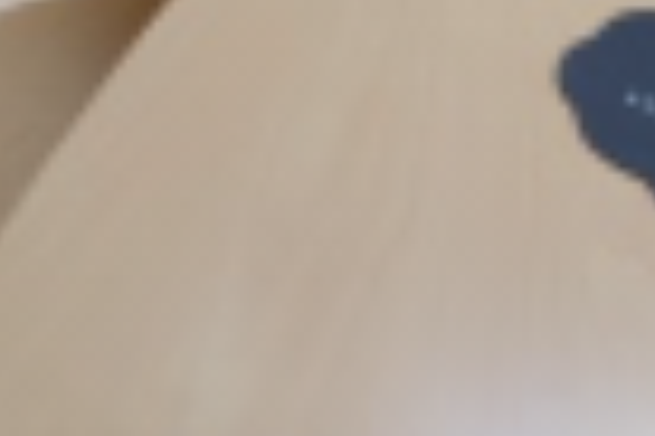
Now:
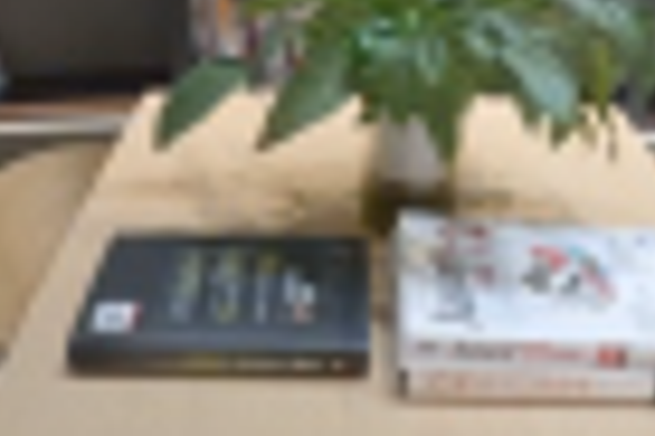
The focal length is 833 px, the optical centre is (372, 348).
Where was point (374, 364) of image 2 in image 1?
out of view
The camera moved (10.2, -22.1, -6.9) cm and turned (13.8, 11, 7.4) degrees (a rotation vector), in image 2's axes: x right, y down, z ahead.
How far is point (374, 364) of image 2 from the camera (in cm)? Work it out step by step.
Same point in image 1: out of view, so can't triangulate
Depth by eye ≈ 68.9 cm
